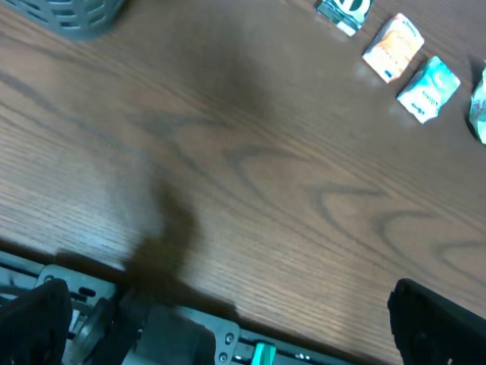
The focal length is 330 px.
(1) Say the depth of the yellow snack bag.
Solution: 42.3cm.
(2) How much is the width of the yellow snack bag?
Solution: 5.3cm.
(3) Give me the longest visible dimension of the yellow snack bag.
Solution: 7.5cm.
